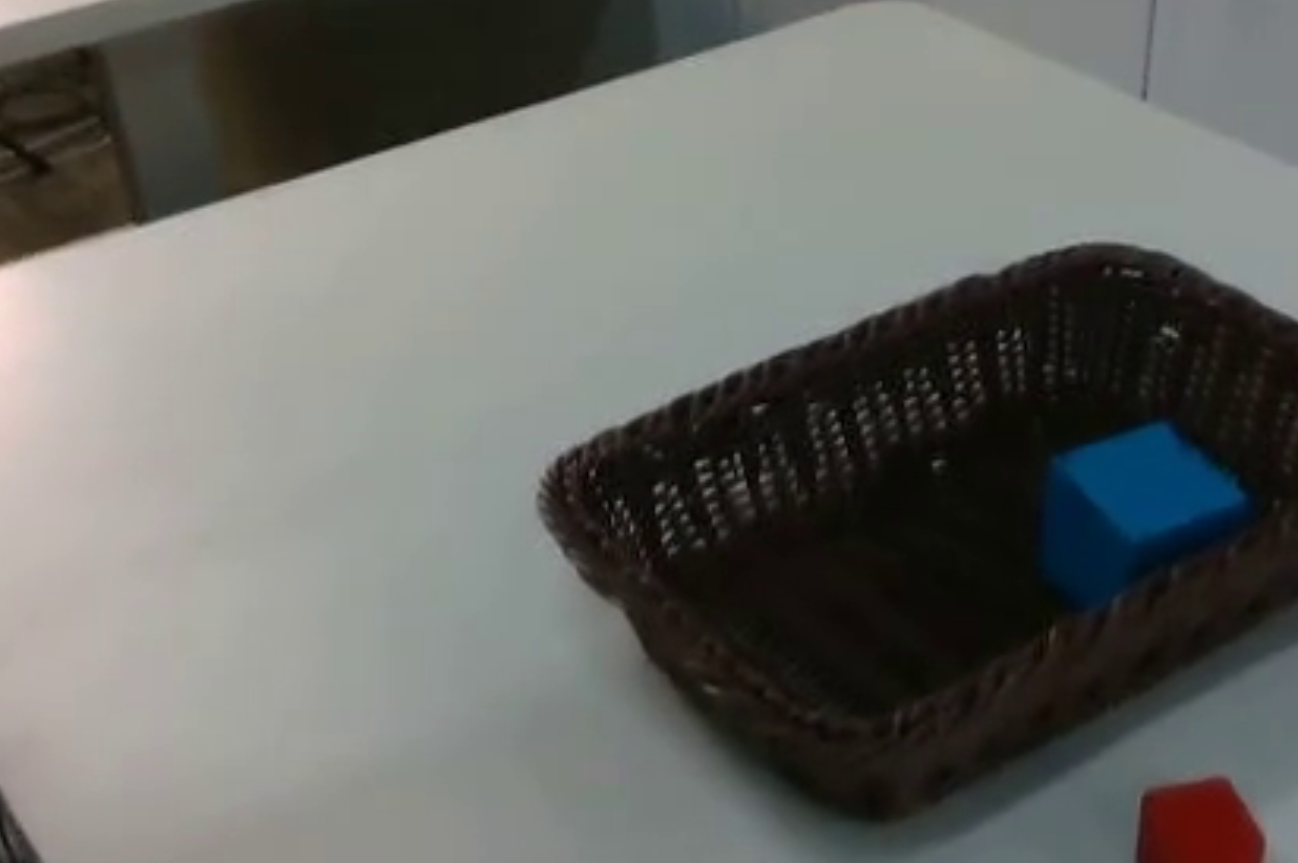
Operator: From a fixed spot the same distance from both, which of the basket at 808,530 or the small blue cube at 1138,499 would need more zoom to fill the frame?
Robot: the small blue cube
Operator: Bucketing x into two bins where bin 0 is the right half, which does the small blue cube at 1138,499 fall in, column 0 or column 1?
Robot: column 0
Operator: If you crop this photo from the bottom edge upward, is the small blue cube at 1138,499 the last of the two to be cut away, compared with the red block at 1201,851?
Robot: yes
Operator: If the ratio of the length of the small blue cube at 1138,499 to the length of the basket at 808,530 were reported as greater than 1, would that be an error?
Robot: yes
